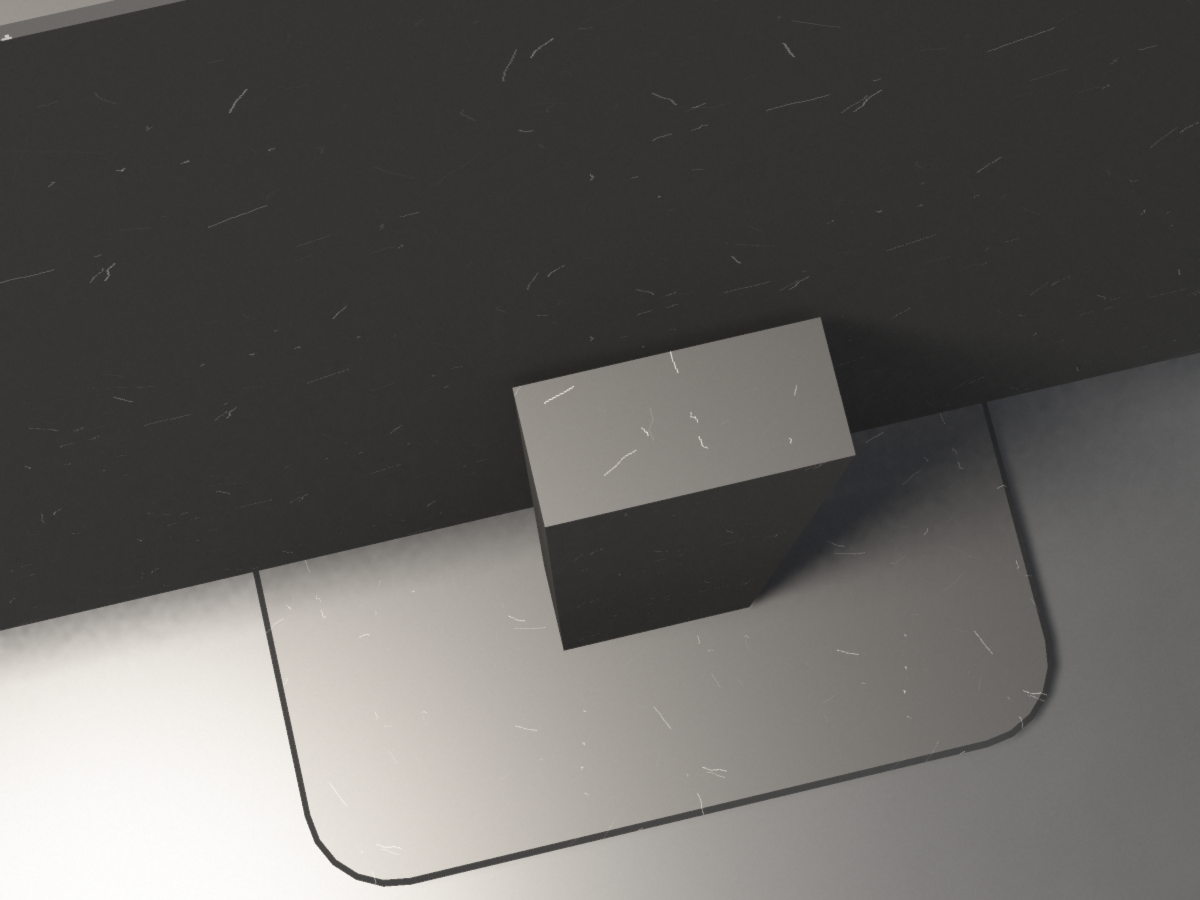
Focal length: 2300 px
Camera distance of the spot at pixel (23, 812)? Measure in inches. 26.1 inches
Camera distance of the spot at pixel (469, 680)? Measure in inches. 25.9 inches
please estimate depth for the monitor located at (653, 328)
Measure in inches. 15.1 inches
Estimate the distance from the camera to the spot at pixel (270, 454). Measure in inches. 16.3 inches
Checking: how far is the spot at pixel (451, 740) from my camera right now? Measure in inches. 25.8 inches
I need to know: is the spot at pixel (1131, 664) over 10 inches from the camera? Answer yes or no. yes
